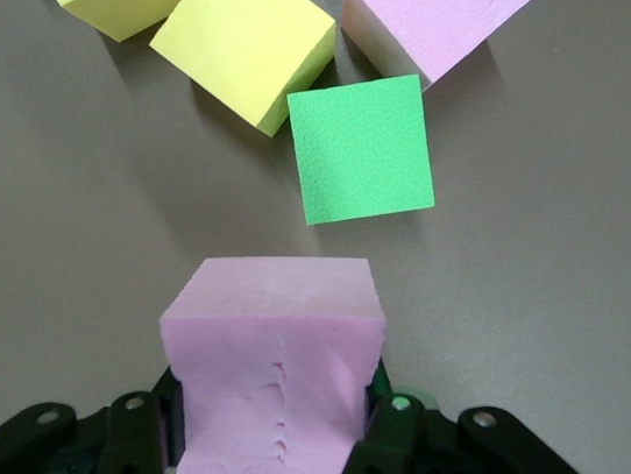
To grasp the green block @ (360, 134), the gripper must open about 6 cm.
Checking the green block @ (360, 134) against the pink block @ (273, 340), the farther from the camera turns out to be the green block.
